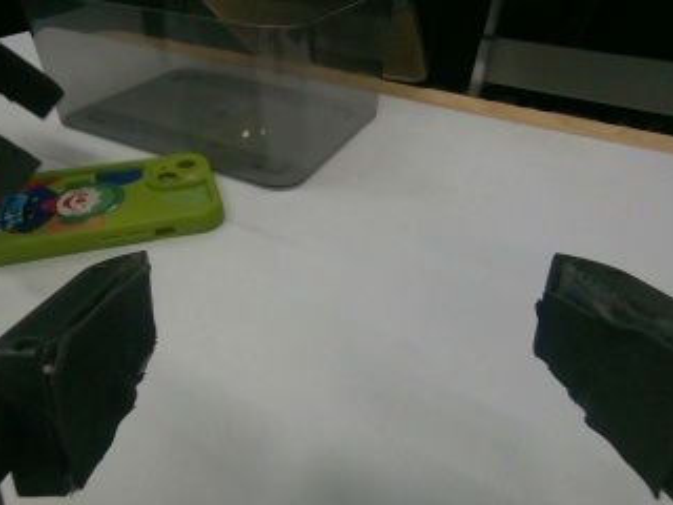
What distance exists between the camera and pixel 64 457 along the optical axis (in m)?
0.060

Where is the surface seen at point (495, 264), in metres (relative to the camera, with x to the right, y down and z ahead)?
(0.083, 0.006, 0.250)

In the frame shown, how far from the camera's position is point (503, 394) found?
0.610 feet

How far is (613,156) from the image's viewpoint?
35.8cm

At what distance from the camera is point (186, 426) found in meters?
0.163

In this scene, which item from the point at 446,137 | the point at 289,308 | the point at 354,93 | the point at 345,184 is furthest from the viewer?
the point at 446,137

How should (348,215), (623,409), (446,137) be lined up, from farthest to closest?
(446,137), (348,215), (623,409)

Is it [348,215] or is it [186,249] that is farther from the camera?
[348,215]

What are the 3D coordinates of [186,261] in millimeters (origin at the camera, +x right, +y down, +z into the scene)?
(-79, 5, 233)

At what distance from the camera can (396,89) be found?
1.536ft

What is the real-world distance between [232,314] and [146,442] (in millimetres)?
67

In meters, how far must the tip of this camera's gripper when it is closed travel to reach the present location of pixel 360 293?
0.113

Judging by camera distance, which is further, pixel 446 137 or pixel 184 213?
pixel 446 137

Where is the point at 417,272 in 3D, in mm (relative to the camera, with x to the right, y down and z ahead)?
(41, 10, 239)

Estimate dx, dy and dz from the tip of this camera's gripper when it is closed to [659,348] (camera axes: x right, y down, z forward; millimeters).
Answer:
(46, 7, -45)

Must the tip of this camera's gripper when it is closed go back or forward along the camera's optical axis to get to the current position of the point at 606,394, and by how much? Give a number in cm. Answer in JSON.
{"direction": "back", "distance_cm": 3.5}

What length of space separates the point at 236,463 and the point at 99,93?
0.276 meters

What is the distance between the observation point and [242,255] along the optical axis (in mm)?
241

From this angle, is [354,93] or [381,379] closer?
[381,379]

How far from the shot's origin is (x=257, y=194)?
0.288 meters

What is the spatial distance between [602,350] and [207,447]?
131mm

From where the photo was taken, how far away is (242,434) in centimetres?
16.3

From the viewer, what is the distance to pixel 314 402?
6.92 inches

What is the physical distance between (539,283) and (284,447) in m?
0.154

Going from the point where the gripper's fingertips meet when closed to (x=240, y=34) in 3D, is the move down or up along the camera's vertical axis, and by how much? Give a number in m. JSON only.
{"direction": "up", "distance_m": 0.122}

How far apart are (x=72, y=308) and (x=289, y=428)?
0.118 meters

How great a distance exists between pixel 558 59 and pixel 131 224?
5.305 feet
